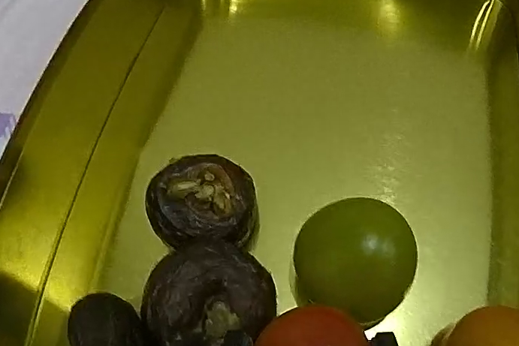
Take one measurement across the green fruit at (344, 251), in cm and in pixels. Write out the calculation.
True size ≈ 3.6 cm
Edge pixels: (299, 232), (412, 280)
Apparent size = √((412 - 299)² + (280 - 232)²) = 123 px
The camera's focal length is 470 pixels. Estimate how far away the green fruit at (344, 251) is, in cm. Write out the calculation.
Distance = focal length × true size / apparent size = 470 × 3.6 / 123 = 13.8 cm
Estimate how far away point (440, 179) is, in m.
0.172
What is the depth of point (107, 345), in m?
0.113
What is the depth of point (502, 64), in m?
0.195
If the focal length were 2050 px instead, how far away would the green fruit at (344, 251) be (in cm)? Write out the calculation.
Distance = focal length × true size / apparent size = 2050 × 3.6 / 123 = 60.0 cm
